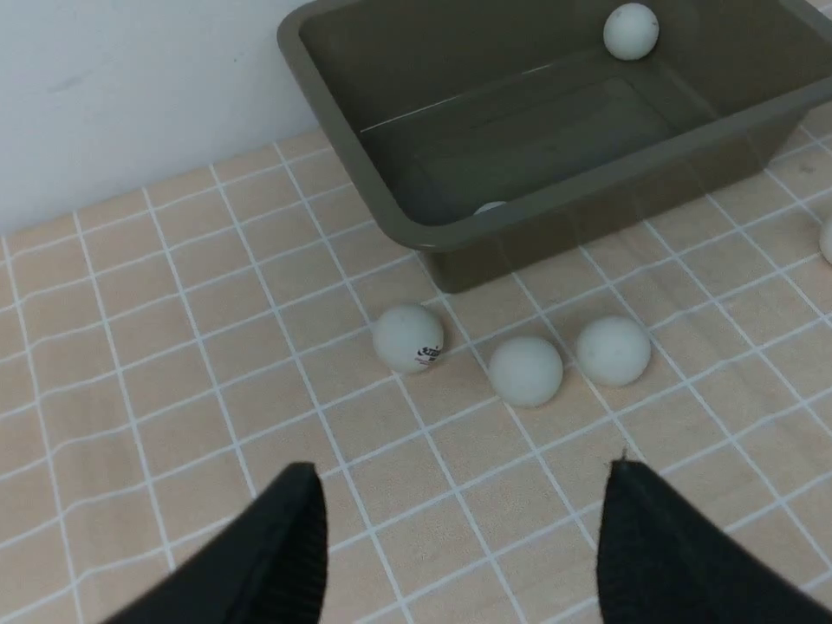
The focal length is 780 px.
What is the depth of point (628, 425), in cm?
42.8
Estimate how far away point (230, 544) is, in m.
0.090
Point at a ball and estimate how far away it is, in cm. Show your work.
Position in the image: (524, 365)
Endpoints: (489, 372), (562, 372)
Apparent size = 562 - 489 = 73 px
Real size ~ 3.9 cm
Depth = focal length * real size / apparent size = 780 * 3.9 / 73 = 41.7 cm
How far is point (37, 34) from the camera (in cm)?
45.2
